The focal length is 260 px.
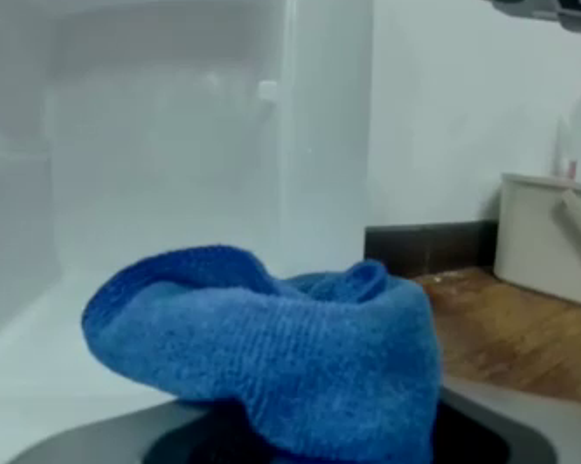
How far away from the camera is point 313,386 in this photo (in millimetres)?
64

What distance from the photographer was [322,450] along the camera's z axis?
0.056 meters

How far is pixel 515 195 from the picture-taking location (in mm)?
391

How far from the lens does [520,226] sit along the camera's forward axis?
0.387 m

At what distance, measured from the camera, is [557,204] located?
0.331m

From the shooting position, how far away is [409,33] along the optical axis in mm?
350

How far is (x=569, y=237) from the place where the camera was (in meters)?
0.315

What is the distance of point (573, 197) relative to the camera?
30.5cm
